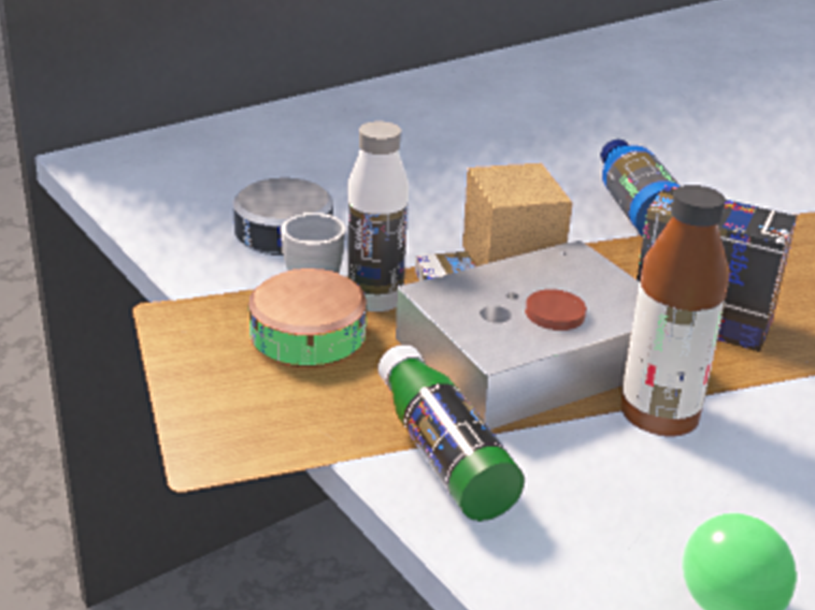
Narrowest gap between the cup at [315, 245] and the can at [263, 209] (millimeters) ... 20
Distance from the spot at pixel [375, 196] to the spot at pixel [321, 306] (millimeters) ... 88
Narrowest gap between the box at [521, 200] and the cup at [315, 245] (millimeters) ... 108
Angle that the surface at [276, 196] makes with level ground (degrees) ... 0
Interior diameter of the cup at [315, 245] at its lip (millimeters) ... 44
